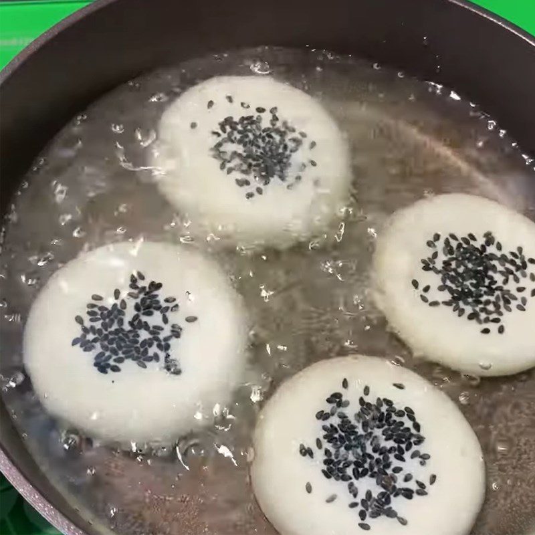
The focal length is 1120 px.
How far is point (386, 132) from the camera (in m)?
0.389
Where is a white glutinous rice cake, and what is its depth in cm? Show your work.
Position in the image: (136, 342)
Edges: (23, 358), (246, 326)
Apparent size = sqrt((246 - 23)**2 + (358 - 326)**2) = 225 px
Real size ~ 6.7 cm
Depth = focal length * real size / apparent size = 1120 * 6.7 / 225 = 33.4 cm
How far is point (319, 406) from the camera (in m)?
0.330
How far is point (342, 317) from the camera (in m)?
0.358
